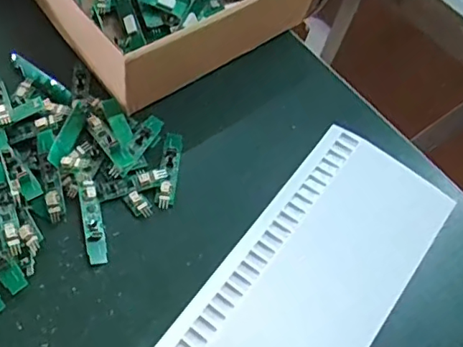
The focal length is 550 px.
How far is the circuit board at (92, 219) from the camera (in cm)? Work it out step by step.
Edge pixels: (84, 173), (99, 265)
Actual size: about 6.7 cm
Apparent size = sqrt((99 - 84)^2 + (265 - 173)^2) = 93 px
Depth = focal length * actual size / apparent size = 550 * 6.7 / 93 = 39.6 cm
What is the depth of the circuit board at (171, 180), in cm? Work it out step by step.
Edge pixels: (174, 133), (163, 209)
Actual size: about 5.8 cm
Apparent size = sqrt((174 - 163)^2 + (209 - 133)^2) = 77 px
Depth = focal length * actual size / apparent size = 550 * 5.8 / 77 = 41.4 cm
